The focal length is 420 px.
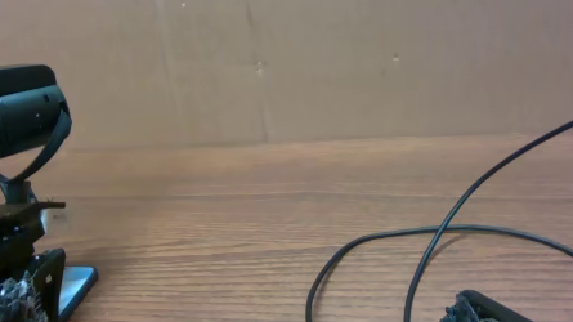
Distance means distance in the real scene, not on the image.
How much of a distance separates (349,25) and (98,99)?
42.7 centimetres

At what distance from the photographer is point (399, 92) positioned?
58.3cm

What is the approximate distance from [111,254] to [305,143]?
319mm

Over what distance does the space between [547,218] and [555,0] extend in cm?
26.4

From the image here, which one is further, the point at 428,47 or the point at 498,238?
the point at 428,47

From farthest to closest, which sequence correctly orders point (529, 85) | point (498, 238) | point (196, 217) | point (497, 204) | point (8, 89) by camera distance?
point (529, 85)
point (196, 217)
point (497, 204)
point (498, 238)
point (8, 89)

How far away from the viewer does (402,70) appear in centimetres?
57.0

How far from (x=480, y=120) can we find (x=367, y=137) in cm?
14.8

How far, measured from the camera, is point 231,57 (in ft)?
1.996

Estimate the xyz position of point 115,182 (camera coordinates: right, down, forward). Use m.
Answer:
(-0.251, 0.031, 0.593)

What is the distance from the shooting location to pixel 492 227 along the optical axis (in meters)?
0.407

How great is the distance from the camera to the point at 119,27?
62.2 centimetres

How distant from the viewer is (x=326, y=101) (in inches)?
23.96

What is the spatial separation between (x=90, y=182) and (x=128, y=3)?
10.80 inches

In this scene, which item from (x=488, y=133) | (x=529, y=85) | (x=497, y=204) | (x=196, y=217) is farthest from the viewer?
(x=488, y=133)

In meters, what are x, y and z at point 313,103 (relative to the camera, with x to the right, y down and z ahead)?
(0.038, -0.084, 0.614)

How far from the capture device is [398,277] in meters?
0.361

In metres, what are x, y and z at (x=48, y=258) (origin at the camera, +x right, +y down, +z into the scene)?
(-0.187, 0.077, 0.312)

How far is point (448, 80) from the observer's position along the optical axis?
1.854ft

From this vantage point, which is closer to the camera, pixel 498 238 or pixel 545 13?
pixel 498 238

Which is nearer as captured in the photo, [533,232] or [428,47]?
[533,232]

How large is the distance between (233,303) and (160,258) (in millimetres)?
109

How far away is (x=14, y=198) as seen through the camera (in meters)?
0.340
